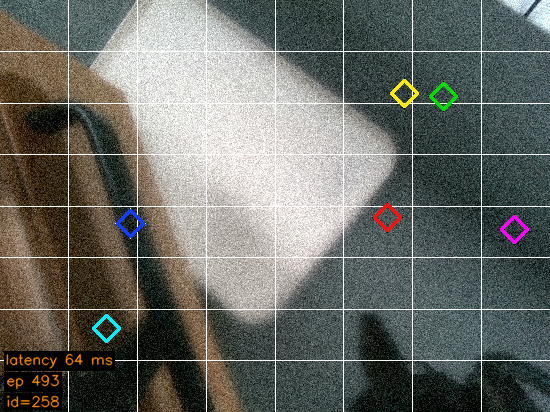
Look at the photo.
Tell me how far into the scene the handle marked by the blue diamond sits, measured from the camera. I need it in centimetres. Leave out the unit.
12.9
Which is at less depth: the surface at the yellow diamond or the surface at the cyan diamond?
surface at the cyan diamond
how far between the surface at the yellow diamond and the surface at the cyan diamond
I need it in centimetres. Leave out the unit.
36.3
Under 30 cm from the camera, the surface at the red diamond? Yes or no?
no
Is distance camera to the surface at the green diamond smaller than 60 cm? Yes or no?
yes
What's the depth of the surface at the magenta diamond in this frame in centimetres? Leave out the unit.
35.2
